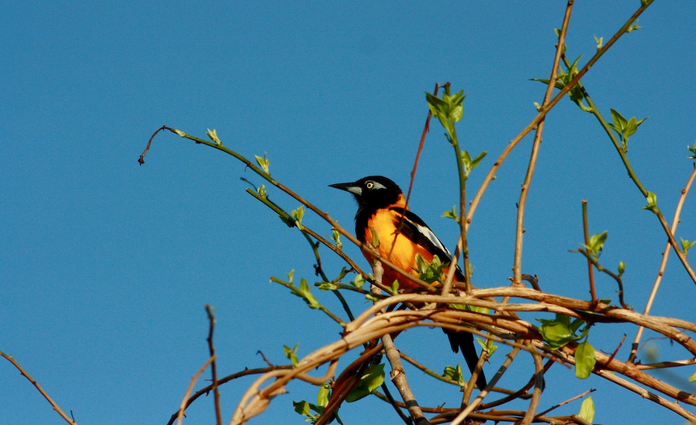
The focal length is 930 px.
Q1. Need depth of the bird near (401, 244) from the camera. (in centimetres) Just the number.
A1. 78.8

